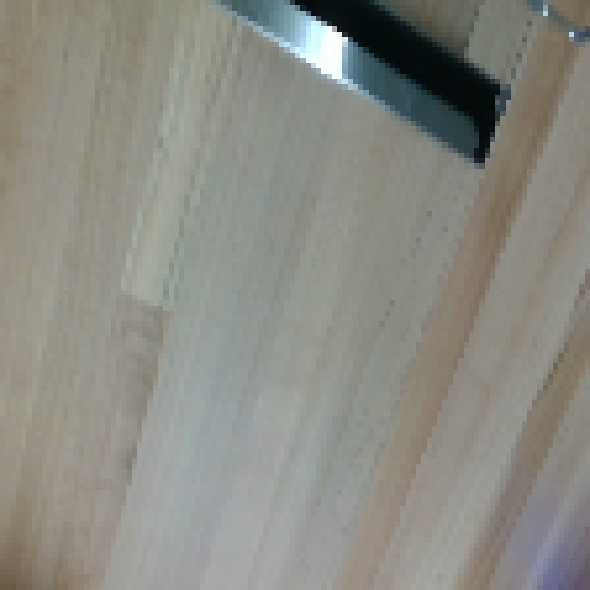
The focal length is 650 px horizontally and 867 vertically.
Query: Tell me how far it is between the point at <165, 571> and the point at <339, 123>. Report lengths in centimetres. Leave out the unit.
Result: 27.5
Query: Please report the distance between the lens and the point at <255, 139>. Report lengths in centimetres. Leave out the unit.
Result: 38.2
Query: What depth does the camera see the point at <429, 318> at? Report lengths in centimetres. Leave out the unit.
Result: 44.3
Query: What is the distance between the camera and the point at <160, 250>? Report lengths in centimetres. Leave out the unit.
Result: 39.4
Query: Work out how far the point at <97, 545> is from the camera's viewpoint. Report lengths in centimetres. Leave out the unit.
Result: 45.8
